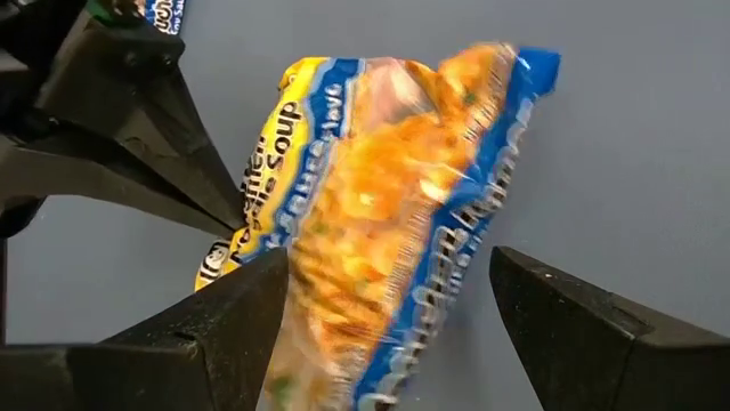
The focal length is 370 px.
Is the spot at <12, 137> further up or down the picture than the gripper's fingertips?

Up

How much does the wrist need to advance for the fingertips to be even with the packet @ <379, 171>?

Approximately 1.1 cm

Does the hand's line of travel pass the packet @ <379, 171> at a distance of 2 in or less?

Yes

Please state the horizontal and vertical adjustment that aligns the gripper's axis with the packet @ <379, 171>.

0.5 cm left and 2.6 cm up

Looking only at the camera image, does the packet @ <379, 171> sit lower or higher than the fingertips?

Higher

